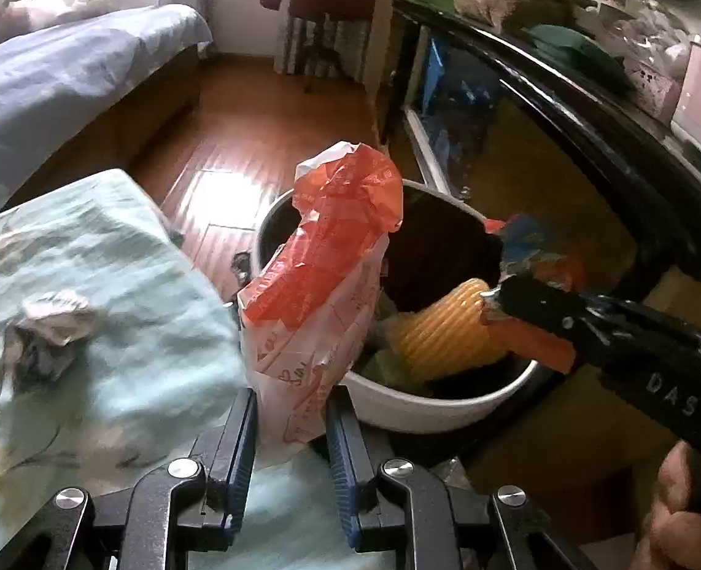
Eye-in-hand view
(1) Please report the distance between the lens and pixel (499, 171).
Options: 0.869 metres | 0.456 metres
Solution: 0.456 metres
(2) From the camera's point of view, which is nearer: the red-and-white plastic bag seen at (325, 280) or pixel (447, 173)?
Options: pixel (447, 173) | the red-and-white plastic bag seen at (325, 280)
Solution: the red-and-white plastic bag seen at (325, 280)
(3) What's the z-distance of pixel (294, 567) from the camera?
Options: 0.065 metres | 0.130 metres
Solution: 0.130 metres
(4) pixel (189, 207) further from lens than pixel (339, 106)
Options: No | Yes
Solution: No
(5) How far does the camera sit from pixel (3, 460)?
Options: 0.118 metres | 0.062 metres
Solution: 0.118 metres
(6) What's the camera's distance to pixel (125, 155)?
Options: 1.558 metres | 0.977 metres | 2.484 metres
Solution: 0.977 metres
